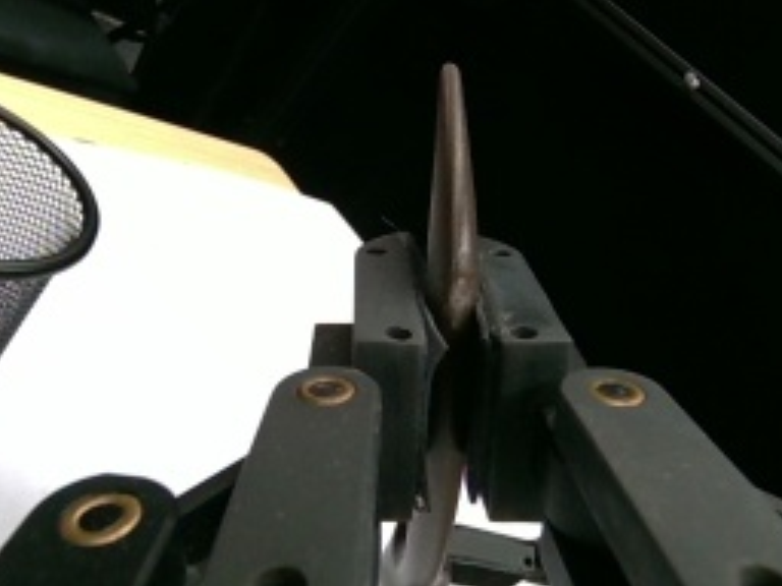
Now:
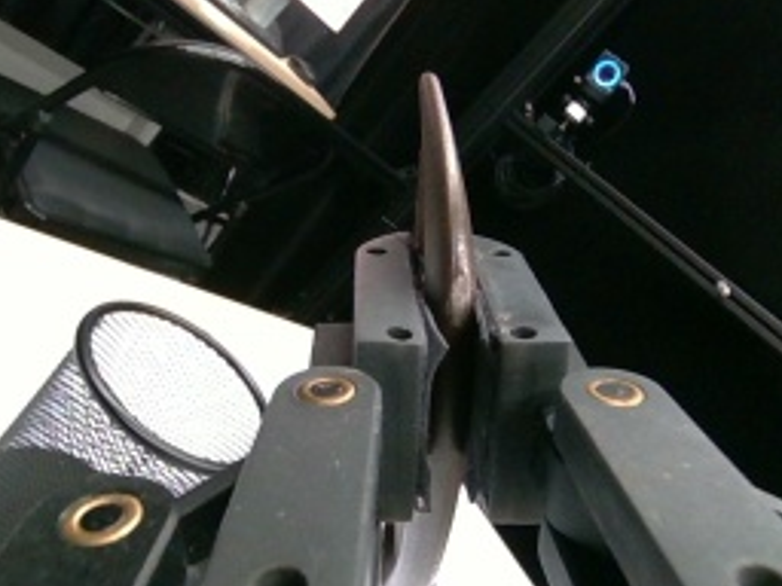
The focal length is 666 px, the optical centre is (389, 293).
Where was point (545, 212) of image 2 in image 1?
[503, 8]
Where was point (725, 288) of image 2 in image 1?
[694, 80]
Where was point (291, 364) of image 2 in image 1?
[202, 179]
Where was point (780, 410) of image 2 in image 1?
[744, 208]
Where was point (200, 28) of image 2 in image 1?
out of view
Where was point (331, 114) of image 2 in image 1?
out of view
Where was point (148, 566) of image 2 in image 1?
on the gripper
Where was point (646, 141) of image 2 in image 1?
out of view
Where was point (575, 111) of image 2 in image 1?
out of view
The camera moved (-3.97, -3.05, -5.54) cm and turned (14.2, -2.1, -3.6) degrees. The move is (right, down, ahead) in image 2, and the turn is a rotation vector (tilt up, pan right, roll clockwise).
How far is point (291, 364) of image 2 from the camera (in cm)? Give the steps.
Same point in image 1: (202, 179)
Lens distortion: small
Corrected for the turn = (202, 179) rotated by (-14.2, 2.1, 3.6) degrees = (233, 335)
Parallax in x = 233 - 291 = -58 px
Pixels from centre = 233 - 389 = -156 px
Depth = (focal length * move right - pixels from centre * move ahead) / parallax = (666 * (-3.97) - (-156) * (-5.54)) / (-58) = (-2644.02 - 864.24) / (-58) = -3508.26 / (-58) = 60.5 cm
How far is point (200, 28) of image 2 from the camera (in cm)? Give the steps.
Same point in image 1: out of view, so can't triangulate
Depth by eye: about 109.5 cm
